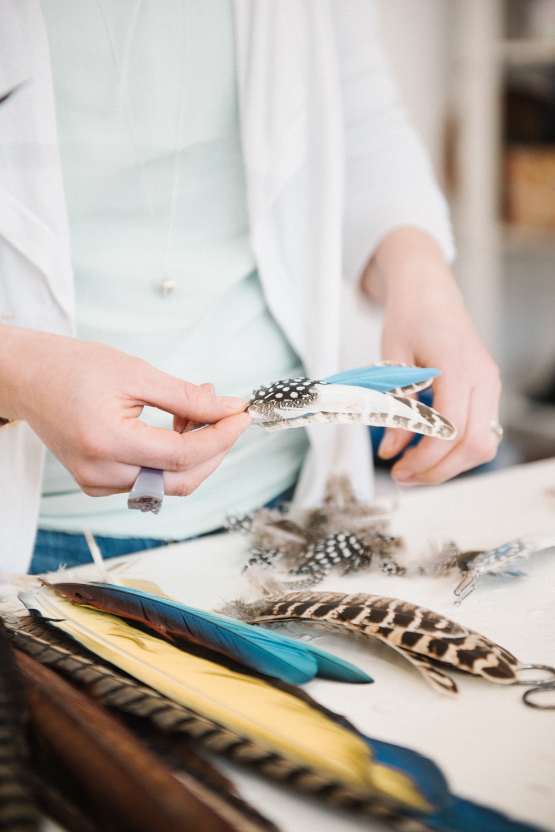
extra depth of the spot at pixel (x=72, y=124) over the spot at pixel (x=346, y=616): 11.0 cm
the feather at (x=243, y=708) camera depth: 45.0 cm
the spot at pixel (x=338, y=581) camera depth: 59.3 cm
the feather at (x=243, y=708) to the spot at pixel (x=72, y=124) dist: 37.9 cm
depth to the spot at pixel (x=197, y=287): 67.5 cm
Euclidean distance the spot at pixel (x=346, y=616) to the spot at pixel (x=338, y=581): 8.0 cm
